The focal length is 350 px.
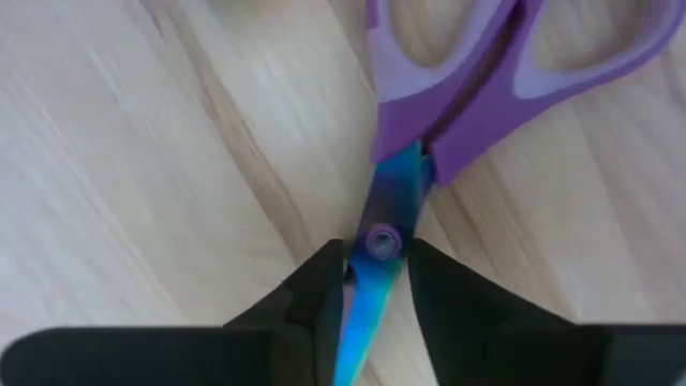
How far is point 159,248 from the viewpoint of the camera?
0.372ft

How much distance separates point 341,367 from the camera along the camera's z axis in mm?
108

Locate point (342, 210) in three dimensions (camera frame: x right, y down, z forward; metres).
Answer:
(-0.001, 0.004, 0.103)

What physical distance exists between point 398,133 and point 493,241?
0.04 metres

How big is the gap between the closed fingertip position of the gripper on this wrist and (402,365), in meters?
0.04

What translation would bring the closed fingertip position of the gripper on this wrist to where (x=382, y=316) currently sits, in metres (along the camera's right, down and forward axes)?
(0.002, 0.019, 0.001)

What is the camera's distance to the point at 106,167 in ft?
0.35

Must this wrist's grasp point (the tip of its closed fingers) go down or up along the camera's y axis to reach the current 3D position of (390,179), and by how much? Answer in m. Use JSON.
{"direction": "up", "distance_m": 0.023}

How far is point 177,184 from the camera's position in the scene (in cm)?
10.7

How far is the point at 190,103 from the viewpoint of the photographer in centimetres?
10.0

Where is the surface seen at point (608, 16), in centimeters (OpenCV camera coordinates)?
(6.4, -4.3, 8.3)

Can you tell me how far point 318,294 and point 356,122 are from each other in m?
0.05

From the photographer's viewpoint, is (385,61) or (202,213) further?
(202,213)

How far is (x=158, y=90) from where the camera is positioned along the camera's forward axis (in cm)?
10.0

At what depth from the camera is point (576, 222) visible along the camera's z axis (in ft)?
0.32

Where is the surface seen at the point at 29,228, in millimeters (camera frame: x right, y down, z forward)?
(-108, 11, 117)

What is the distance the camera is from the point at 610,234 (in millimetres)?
96

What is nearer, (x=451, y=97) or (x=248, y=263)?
(x=451, y=97)

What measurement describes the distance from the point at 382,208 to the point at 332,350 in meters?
0.04

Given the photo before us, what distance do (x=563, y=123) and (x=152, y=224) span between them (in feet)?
0.41

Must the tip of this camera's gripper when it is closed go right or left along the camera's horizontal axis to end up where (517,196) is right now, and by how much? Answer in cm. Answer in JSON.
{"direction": "right", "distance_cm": 3.8}

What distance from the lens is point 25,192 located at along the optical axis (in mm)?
114

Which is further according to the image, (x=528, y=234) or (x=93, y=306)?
(x=93, y=306)

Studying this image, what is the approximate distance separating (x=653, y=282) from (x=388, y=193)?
0.266 ft
